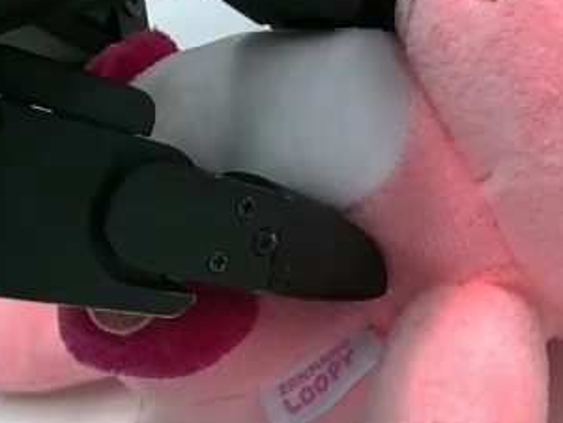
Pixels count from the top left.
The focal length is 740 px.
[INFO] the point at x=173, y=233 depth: 3.9 in.
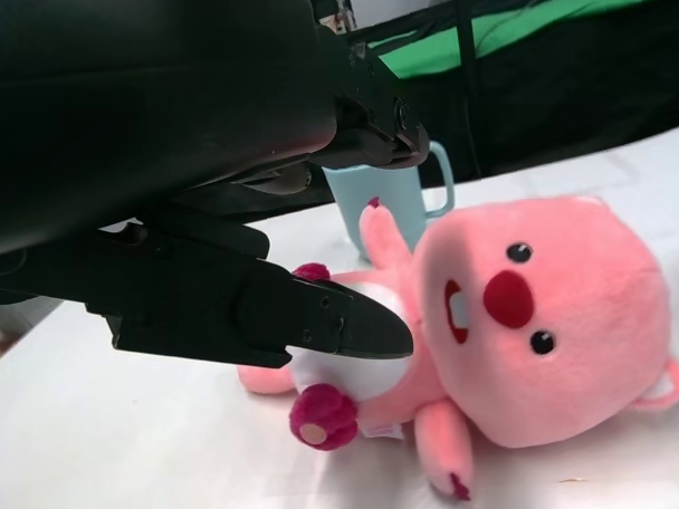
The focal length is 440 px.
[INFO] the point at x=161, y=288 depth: 3.7 in.
